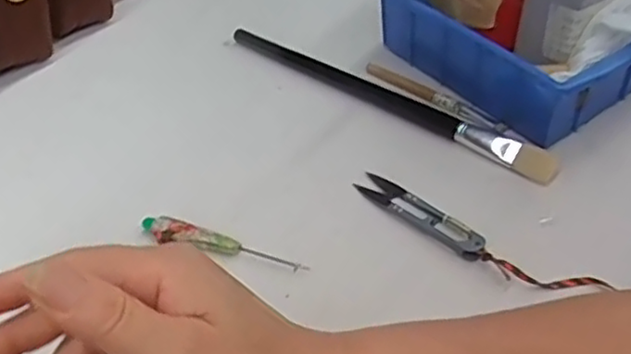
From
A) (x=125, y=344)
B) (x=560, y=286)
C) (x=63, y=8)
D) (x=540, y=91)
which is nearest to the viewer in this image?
(x=125, y=344)

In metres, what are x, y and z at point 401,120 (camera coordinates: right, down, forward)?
(0.066, -0.043, 0.517)

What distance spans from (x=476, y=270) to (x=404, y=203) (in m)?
0.069

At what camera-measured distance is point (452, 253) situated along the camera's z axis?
423mm

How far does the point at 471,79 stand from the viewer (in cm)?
51.4

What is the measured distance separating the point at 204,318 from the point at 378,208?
8.92 inches

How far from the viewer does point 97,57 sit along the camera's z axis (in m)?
0.628

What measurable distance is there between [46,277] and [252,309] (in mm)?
75

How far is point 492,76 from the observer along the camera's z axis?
19.28 inches

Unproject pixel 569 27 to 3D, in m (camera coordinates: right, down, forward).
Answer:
(0.187, -0.110, 0.488)

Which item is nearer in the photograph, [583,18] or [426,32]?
[583,18]

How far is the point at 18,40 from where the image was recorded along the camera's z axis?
0.574 m

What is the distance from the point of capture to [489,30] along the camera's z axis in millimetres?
546

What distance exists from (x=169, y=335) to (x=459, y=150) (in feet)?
1.004

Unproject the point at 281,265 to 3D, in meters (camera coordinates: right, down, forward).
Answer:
(-0.021, 0.056, 0.426)

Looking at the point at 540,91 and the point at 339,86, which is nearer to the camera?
the point at 540,91

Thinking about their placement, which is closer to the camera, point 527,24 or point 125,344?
point 125,344

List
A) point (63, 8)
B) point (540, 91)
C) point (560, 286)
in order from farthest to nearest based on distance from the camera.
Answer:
point (63, 8) → point (540, 91) → point (560, 286)

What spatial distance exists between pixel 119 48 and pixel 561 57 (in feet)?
1.290

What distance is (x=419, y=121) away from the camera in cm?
50.9

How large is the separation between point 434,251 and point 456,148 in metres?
0.099

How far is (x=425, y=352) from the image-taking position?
28.3 centimetres

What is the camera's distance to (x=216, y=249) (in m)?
0.436
